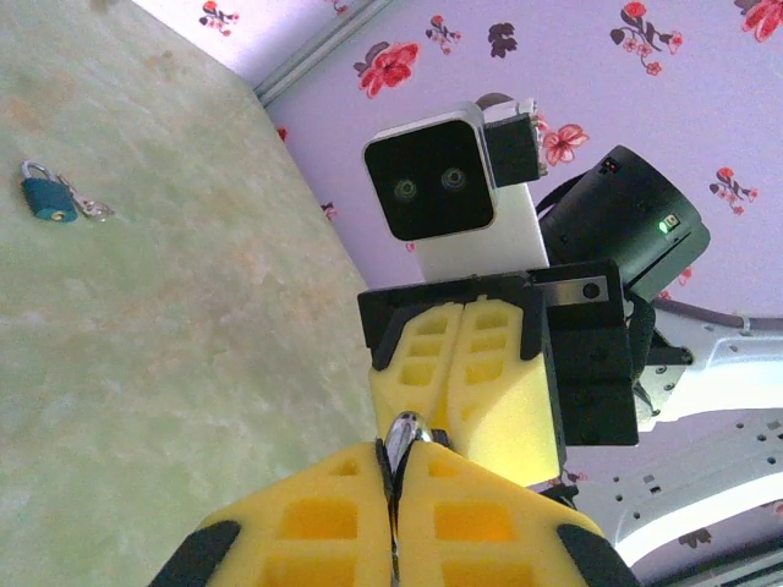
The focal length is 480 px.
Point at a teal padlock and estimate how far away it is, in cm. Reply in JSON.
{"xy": [50, 201], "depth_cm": 29.4}
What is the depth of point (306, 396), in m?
0.440
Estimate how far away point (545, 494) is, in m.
0.451
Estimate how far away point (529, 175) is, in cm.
17.2
